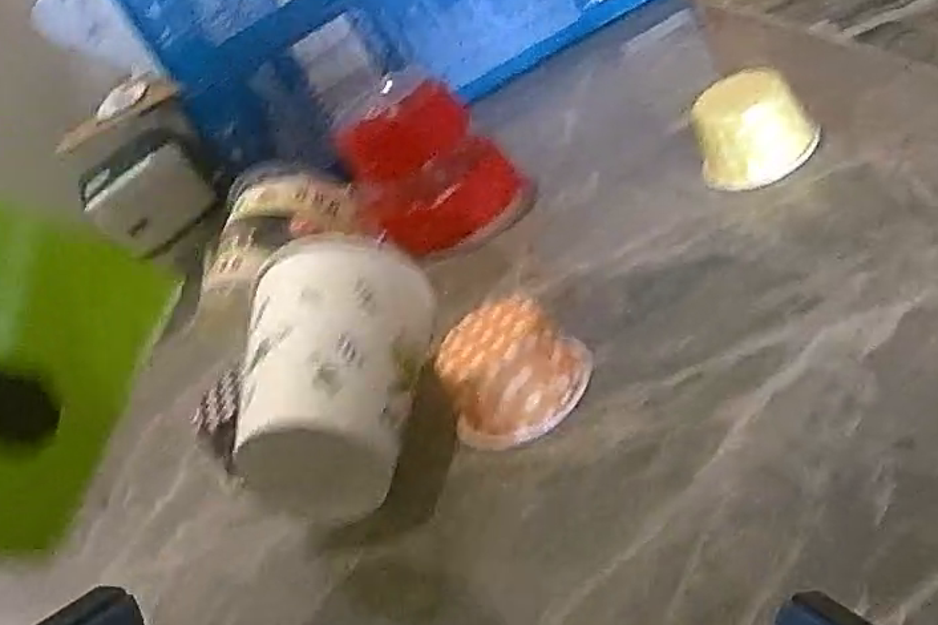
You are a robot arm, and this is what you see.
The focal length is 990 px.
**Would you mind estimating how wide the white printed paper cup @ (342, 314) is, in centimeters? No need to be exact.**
about 6 cm

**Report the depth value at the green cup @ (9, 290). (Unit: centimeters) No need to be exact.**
about 20 cm

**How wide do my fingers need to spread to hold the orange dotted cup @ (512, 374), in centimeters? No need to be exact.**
about 5 cm

